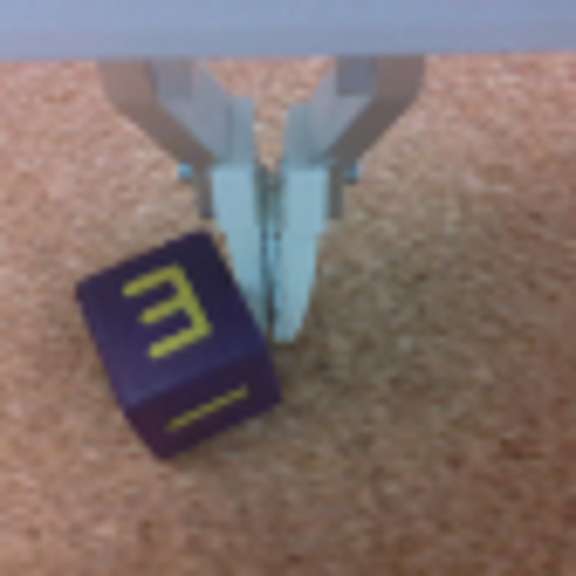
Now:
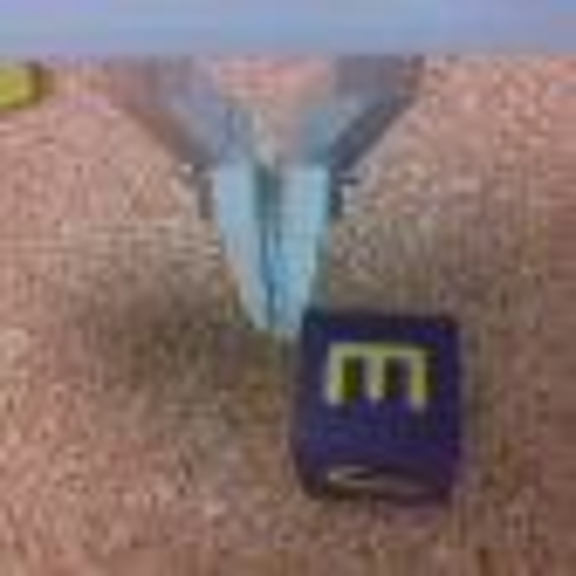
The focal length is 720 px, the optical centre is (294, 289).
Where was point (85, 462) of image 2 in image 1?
out of view
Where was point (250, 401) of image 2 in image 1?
out of view
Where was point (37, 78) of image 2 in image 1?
out of view
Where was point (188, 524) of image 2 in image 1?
out of view
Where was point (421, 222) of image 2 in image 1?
[139, 209]
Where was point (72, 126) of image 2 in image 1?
out of view
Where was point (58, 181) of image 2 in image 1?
out of view
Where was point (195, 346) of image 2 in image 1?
out of view
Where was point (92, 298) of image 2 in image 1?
out of view
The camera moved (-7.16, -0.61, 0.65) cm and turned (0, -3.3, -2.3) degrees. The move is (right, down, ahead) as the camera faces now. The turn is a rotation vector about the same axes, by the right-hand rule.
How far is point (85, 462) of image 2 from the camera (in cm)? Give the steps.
In image 1: out of view, so can't triangulate
Depth by eye ≈ 18.8 cm
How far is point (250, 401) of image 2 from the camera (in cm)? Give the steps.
In image 1: out of view, so can't triangulate
Depth by eye ≈ 19.2 cm
